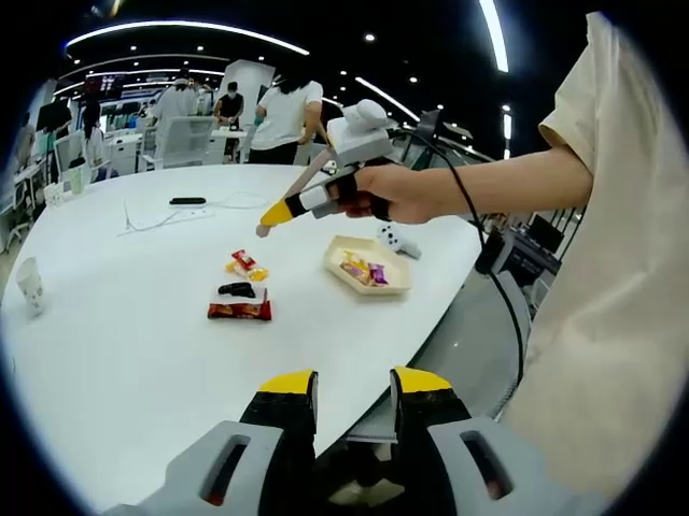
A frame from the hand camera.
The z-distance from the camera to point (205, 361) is 22.6 cm.
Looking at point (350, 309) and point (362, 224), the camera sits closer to point (350, 309).
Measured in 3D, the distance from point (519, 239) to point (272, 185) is 305.9 cm.
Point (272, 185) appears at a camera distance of 87.4 cm.
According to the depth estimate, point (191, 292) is 30.5 cm from the camera.
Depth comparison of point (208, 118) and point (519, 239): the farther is point (519, 239).
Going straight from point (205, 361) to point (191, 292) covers 13.4 cm.
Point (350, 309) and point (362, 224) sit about 44.1 cm from each other.
